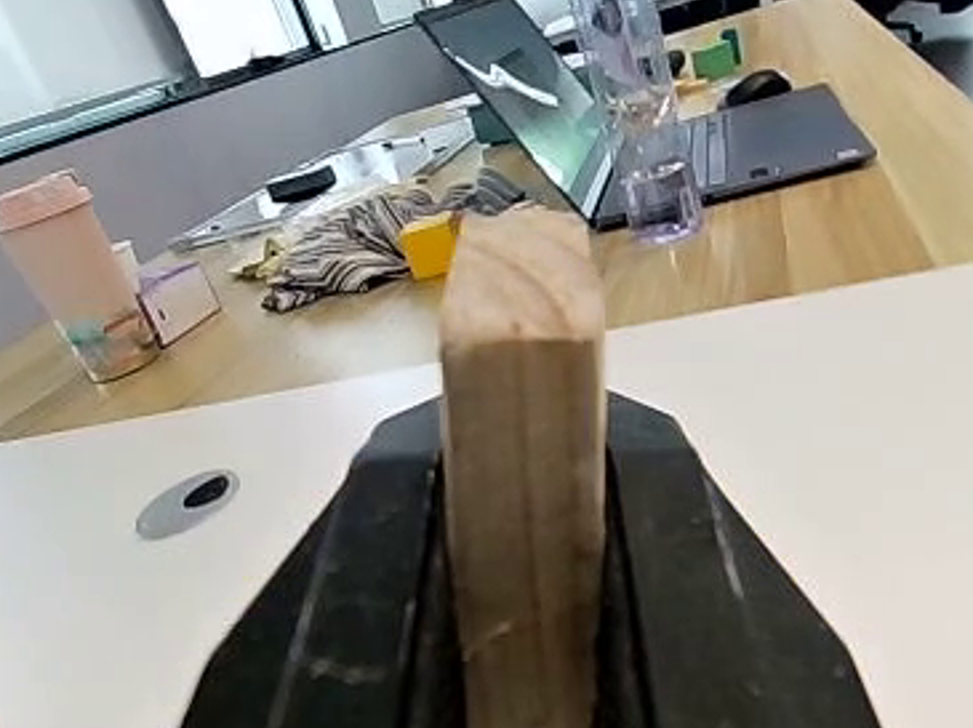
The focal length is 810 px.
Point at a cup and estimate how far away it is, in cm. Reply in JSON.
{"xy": [46, 222], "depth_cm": 69.6}
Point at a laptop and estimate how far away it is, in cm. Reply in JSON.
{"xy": [502, 62], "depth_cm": 79.3}
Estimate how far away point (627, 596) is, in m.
0.064
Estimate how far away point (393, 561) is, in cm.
6.7
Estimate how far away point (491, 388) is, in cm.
6.4
